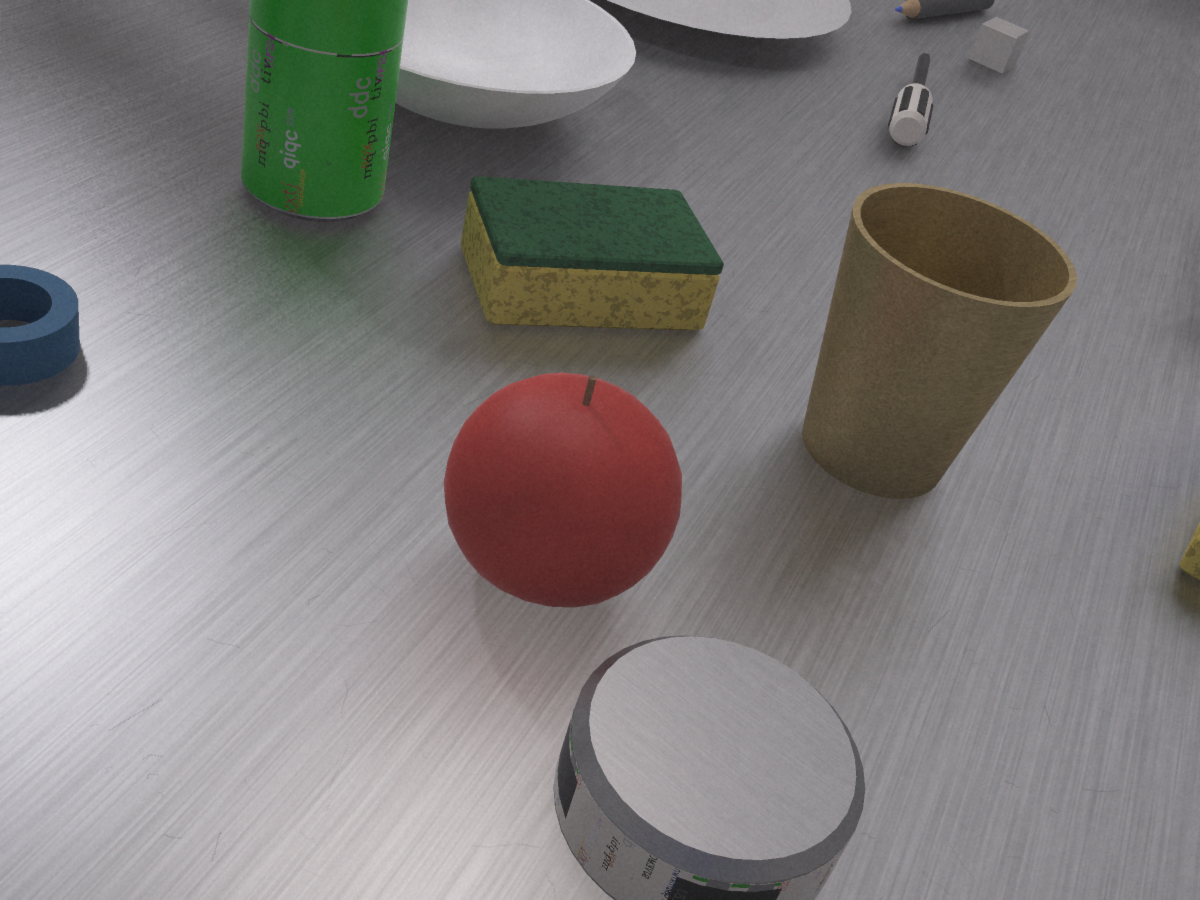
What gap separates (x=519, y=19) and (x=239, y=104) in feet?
0.637

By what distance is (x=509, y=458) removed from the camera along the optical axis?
398mm

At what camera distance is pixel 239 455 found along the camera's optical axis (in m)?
0.465

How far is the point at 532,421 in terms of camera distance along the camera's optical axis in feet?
1.321

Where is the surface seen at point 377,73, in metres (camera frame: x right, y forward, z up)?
(-0.096, 0.562, 0.162)

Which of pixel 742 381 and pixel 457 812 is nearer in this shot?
pixel 457 812

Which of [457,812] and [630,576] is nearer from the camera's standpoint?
[457,812]

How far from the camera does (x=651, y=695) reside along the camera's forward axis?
1.221 feet

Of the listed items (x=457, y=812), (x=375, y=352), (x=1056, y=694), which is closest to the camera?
(x=457, y=812)

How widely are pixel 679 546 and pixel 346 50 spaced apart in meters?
0.252

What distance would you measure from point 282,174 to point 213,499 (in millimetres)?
194

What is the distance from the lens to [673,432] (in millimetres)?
532

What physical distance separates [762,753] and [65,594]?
216 millimetres

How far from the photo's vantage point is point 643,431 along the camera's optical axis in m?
0.412

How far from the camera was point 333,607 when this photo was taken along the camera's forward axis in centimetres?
41.9

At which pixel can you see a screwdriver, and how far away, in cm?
(912, 108), 80.6 cm

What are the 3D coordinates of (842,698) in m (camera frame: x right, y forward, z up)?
(0.081, 0.436, -0.083)

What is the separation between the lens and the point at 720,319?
0.608m

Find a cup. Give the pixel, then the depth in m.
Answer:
[925, 334], 0.470 m
